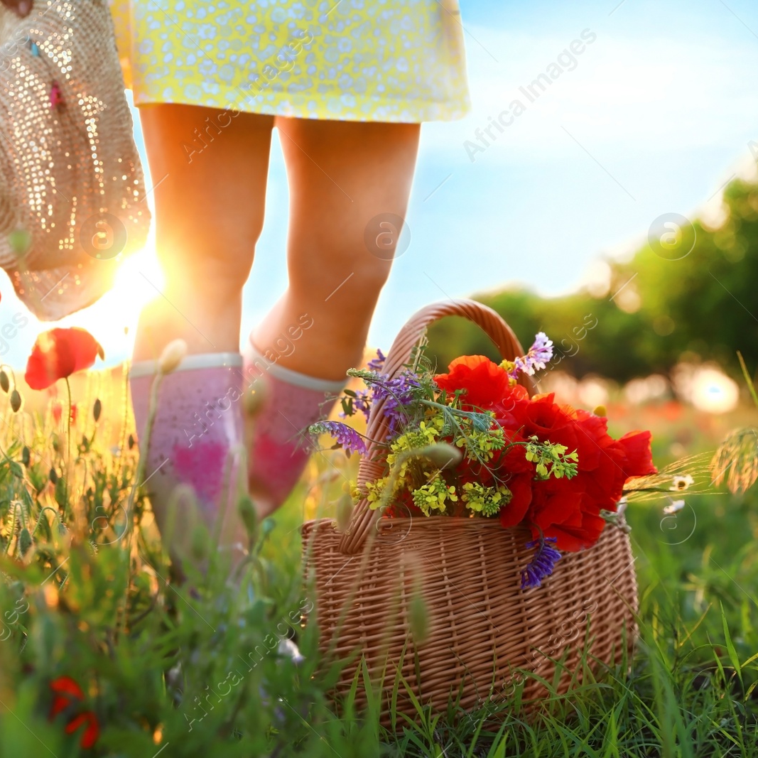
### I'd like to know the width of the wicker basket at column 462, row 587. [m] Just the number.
0.387

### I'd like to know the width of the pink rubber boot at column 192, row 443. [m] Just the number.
0.113

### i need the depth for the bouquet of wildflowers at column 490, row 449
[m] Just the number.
1.099

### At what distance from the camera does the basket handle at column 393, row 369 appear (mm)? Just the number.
1190

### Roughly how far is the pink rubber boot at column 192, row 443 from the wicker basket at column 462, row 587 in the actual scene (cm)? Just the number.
34.0

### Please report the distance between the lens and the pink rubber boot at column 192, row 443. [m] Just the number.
1.252

